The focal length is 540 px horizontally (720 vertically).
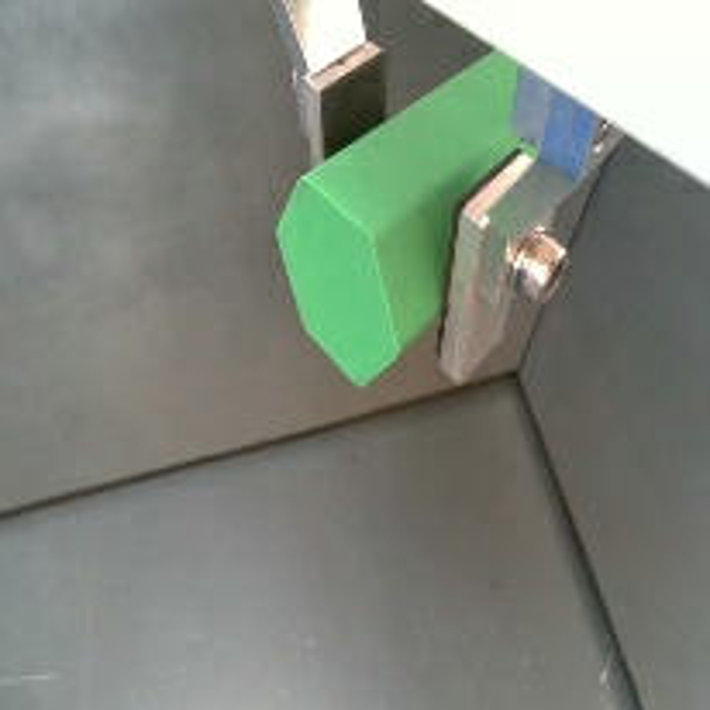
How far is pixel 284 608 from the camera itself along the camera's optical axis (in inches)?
10.54

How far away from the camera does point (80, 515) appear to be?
294 millimetres

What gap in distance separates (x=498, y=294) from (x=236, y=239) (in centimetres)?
20.3

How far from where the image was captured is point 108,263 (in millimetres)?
279

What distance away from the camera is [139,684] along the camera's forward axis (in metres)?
0.252

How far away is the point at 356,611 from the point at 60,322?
0.614 ft

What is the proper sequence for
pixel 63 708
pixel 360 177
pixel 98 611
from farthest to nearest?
pixel 98 611 > pixel 63 708 > pixel 360 177

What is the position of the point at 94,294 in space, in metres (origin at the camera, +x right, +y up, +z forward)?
(-0.133, 0.023, 0.280)

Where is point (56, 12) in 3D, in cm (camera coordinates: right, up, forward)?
(-14.0, 12.1, 26.2)

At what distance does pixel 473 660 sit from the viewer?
25.4 cm

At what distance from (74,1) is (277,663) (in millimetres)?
255

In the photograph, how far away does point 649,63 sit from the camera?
0.219ft

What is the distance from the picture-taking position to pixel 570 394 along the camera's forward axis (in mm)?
296

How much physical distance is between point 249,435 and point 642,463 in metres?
0.206

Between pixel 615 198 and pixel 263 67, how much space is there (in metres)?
0.200

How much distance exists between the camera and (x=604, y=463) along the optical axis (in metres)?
0.273

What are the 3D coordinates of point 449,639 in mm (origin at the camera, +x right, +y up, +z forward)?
(47, -105, 259)

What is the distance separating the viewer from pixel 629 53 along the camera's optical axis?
0.224ft

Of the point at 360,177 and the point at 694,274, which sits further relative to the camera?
the point at 694,274

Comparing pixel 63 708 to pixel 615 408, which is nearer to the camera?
pixel 63 708

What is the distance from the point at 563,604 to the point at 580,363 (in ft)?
0.323

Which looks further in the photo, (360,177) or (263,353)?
(263,353)

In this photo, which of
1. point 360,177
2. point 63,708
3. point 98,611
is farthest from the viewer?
point 98,611
